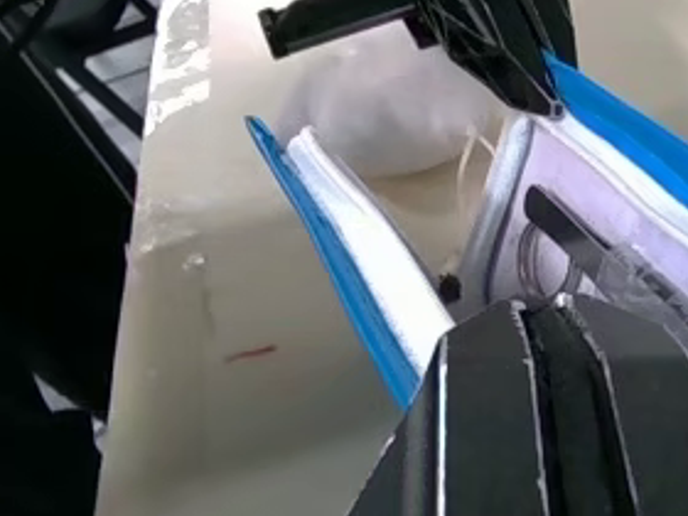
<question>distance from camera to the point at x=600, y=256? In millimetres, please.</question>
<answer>205</answer>
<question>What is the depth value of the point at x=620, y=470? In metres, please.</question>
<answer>0.06</answer>
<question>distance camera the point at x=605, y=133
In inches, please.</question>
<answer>8</answer>
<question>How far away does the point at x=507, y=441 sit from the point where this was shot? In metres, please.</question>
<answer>0.07</answer>
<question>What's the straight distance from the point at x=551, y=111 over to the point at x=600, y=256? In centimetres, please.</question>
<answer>4</answer>
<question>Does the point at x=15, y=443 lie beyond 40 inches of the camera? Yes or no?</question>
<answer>no</answer>
